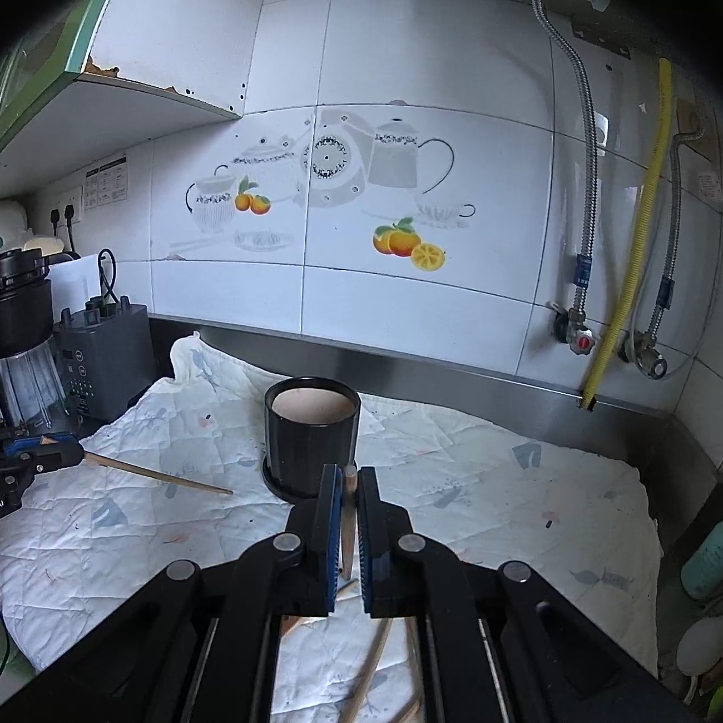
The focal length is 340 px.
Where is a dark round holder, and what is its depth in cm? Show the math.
Pixel: (298, 447)
Edges: (266, 438), (355, 442)
Apparent size = sqrt((355 - 266)^2 + (442 - 438)^2) = 89 px
True size ≈ 9.5 cm
Depth = focal length * true size / apparent size = 340 * 9.5 / 89 = 36.3 cm
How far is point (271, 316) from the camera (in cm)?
53.3
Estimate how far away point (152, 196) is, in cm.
49.4
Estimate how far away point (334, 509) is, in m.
0.093
